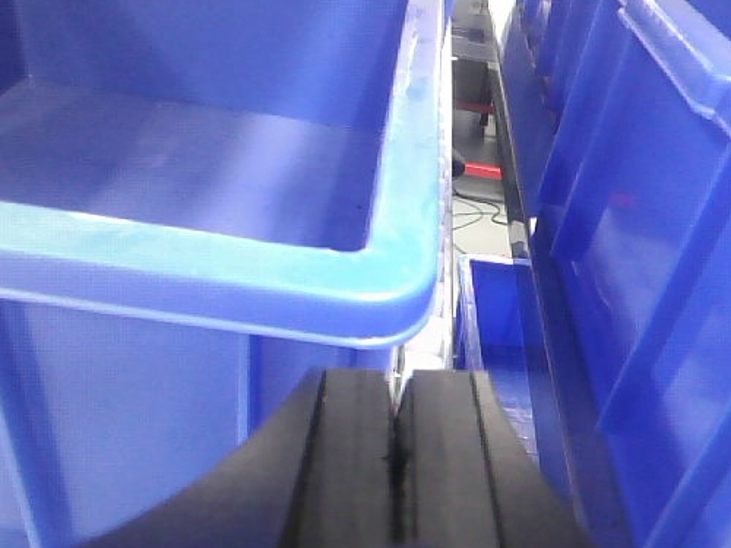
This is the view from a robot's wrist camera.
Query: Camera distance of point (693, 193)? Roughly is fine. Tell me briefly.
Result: Looks like 28 cm.
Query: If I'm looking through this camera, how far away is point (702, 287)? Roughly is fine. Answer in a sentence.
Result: That's 26 cm.
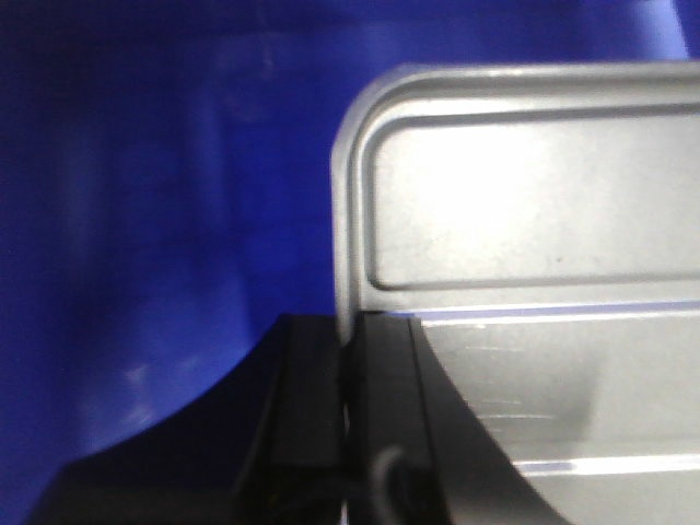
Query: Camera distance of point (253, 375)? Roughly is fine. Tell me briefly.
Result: Looks like 9 cm.
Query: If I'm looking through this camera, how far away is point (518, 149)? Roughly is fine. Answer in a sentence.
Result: That's 12 cm.
